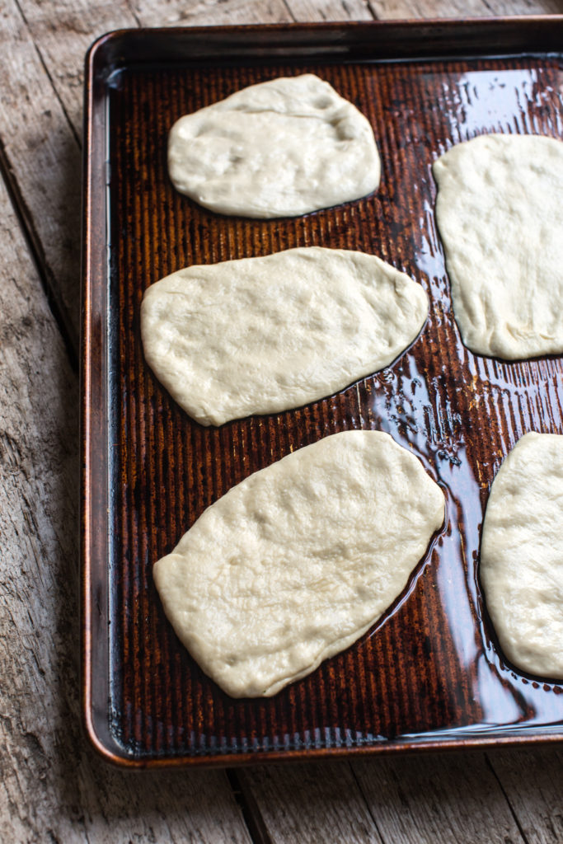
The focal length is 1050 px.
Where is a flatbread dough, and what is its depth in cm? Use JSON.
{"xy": [297, 560], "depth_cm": 51.8}
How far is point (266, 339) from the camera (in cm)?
56.5
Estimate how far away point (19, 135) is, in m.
0.638
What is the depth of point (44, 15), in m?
0.664
